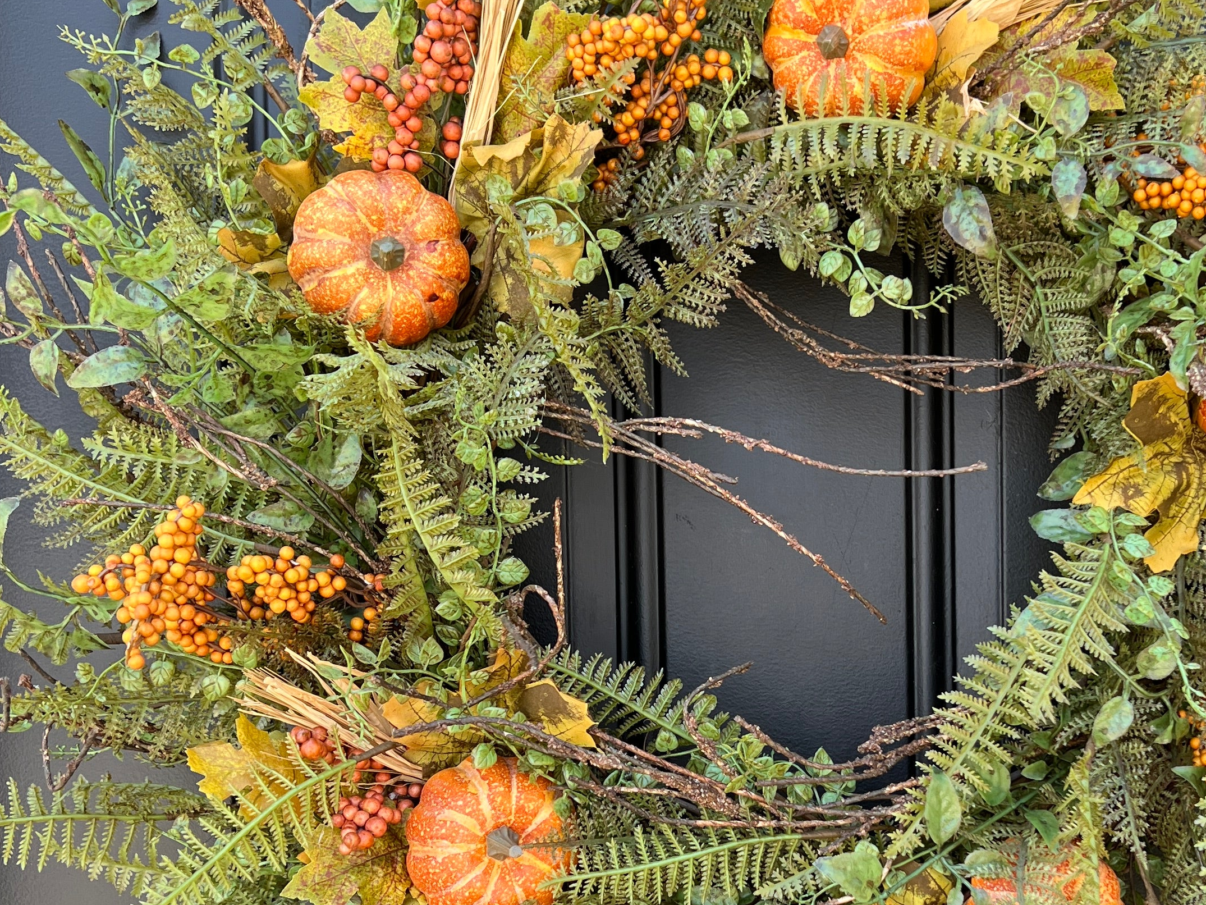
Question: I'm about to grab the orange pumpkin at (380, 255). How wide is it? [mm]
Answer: Roughly 82 mm.

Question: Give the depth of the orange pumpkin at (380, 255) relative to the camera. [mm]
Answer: Roughly 709 mm.

